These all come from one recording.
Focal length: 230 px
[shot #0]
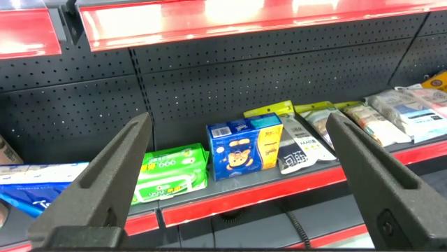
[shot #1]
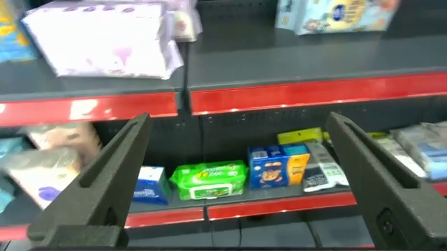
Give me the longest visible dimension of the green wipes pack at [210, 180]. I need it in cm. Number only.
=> 19.9
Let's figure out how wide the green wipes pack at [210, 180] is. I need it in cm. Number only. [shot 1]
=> 10.9
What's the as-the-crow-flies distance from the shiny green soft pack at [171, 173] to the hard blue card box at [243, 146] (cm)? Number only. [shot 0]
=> 16.2
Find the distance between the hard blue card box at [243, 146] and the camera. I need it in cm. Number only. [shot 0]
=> 49.2
